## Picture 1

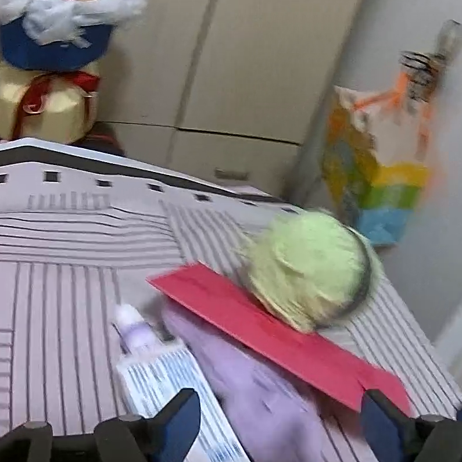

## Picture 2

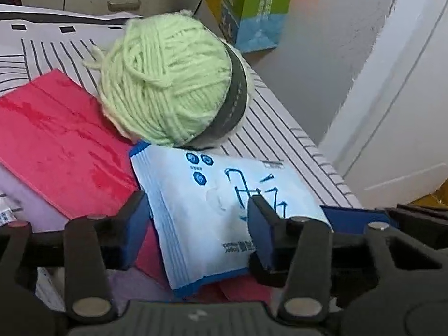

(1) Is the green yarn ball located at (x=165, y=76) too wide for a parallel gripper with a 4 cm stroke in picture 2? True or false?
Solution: true
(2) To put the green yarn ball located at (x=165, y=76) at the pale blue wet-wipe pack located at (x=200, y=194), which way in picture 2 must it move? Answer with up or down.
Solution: down
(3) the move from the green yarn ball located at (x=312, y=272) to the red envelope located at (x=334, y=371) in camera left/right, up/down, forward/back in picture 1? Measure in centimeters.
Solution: 1.3 cm to the right / 6.1 cm down / 0.9 cm back
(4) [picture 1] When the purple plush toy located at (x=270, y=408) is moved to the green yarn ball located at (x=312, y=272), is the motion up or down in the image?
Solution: up
